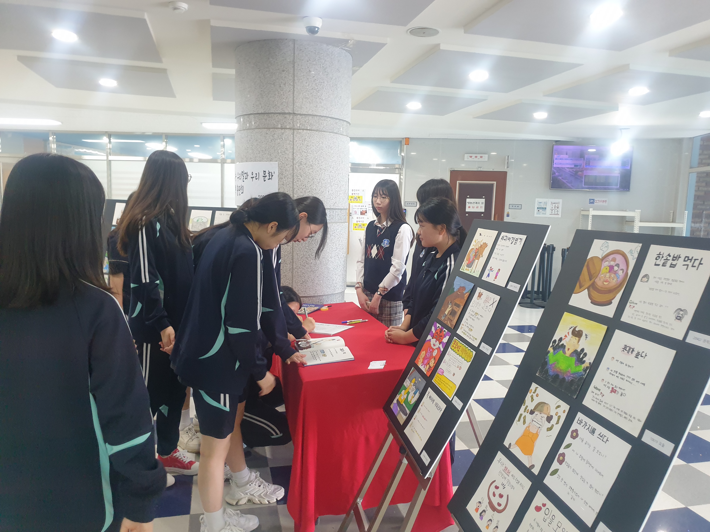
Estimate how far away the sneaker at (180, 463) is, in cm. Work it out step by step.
Edge pixels: (158, 460), (198, 462)
Real size parallel to the image plane: about 21.9 cm
Size in pixels = sqrt((198 - 158)^2 + (462 - 460)^2) = 40 px
Focal length: about 530 px
Distance = focal length * real size / size in pixels = 530 * 21.9 / 40 = 290.2 cm
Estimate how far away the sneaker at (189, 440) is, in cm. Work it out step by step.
Edge pixels: (192, 423), (192, 453)
Real size parallel to the image plane: about 17.7 cm
Size in pixels = 453 - 423 = 30 px
Distance = focal length * real size / size in pixels = 530 * 17.7 / 30 = 312.7 cm
